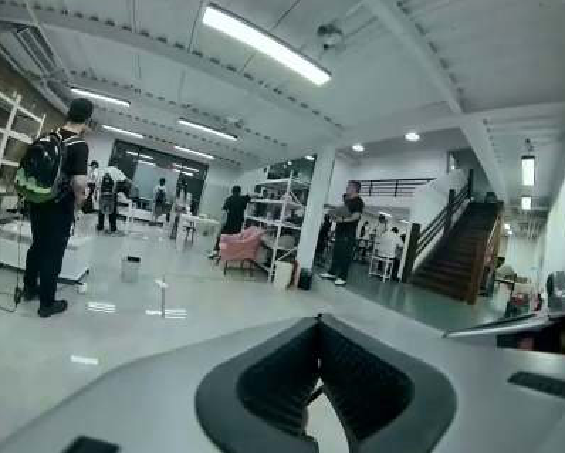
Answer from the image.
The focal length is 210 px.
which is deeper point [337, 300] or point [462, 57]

point [337, 300]

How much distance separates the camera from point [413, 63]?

about 1.51 m

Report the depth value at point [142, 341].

about 1.43 m

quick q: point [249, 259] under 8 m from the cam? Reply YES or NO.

YES

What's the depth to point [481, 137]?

about 1.94 m

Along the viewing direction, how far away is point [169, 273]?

about 3.01 m

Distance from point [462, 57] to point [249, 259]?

about 4.07 m

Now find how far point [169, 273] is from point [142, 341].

about 1.69 m

